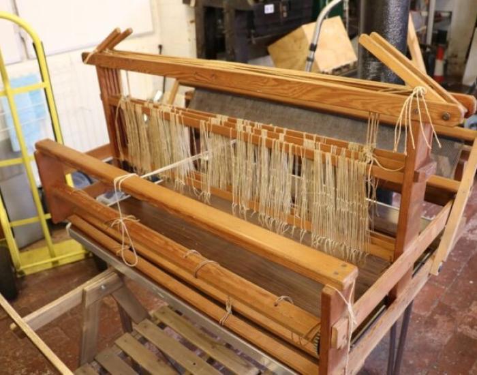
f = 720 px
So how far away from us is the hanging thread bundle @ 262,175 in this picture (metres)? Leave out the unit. 1.61
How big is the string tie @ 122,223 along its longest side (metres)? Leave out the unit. 0.20
